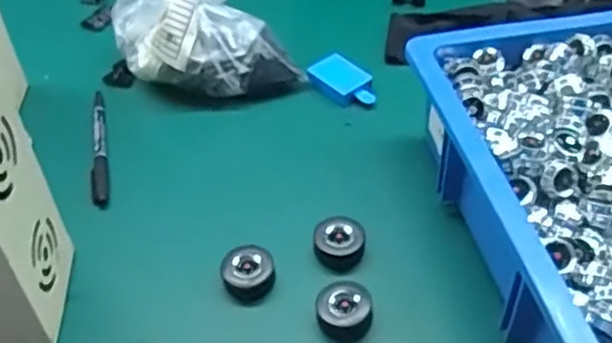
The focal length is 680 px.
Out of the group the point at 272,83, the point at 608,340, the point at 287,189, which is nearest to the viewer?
the point at 608,340

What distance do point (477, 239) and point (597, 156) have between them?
0.101 metres

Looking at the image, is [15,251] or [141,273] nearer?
[15,251]

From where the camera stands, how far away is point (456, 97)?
1.604 feet

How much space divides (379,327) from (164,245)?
0.170 meters

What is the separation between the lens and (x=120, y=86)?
642 millimetres

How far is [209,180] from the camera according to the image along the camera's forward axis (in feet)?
1.837

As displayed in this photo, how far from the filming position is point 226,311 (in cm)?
47.2

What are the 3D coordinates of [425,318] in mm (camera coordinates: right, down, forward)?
(81, 100, 464)

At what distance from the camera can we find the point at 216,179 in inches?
22.15

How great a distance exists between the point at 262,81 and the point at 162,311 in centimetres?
23.8

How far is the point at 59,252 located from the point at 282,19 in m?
0.385

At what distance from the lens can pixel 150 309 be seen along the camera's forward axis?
1.546 ft

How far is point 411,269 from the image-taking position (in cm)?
49.4

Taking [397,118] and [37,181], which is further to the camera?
[397,118]

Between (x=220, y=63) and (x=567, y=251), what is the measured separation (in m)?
0.336

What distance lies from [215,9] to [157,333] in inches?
11.64

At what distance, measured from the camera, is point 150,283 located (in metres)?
0.487

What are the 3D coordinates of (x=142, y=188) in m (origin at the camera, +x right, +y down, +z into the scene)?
(-0.132, 0.014, 0.551)

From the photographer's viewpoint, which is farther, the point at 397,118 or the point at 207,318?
the point at 397,118

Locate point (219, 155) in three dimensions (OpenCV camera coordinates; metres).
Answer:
(-0.075, -0.014, 0.585)

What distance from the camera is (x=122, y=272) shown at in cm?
49.1

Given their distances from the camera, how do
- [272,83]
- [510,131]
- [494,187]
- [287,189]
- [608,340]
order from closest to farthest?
[608,340]
[494,187]
[510,131]
[287,189]
[272,83]
